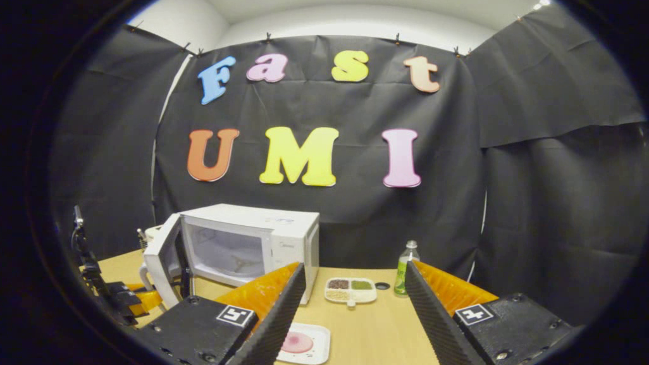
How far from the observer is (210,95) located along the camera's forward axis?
92.0 centimetres

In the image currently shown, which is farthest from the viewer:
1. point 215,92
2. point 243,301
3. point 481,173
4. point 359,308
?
point 215,92

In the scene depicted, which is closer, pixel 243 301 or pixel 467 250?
pixel 243 301

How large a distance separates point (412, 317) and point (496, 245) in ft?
1.890

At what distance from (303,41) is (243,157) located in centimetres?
84.9

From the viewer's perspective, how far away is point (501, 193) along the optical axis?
616 mm

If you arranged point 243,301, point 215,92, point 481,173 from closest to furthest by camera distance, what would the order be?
1. point 243,301
2. point 481,173
3. point 215,92

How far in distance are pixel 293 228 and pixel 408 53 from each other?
46.40 inches

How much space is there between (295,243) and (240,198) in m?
0.569

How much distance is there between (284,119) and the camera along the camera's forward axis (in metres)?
0.911

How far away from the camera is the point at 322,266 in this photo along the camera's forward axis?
2.758 ft

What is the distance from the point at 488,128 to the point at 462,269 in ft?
2.704

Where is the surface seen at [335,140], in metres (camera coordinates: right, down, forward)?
(0.047, -0.215, 0.884)

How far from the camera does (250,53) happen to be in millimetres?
922

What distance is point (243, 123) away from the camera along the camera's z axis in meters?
0.925

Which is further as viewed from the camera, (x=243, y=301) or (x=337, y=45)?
(x=337, y=45)

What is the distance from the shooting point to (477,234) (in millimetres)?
750

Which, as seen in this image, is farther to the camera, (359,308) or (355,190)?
(355,190)

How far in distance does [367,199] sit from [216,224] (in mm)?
600

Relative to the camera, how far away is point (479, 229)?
29.45 inches

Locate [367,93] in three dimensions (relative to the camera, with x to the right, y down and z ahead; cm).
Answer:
(19.5, -49.2, 87.7)

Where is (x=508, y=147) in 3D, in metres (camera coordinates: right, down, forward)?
(0.761, -0.173, 0.568)

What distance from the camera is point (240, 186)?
3.020 feet
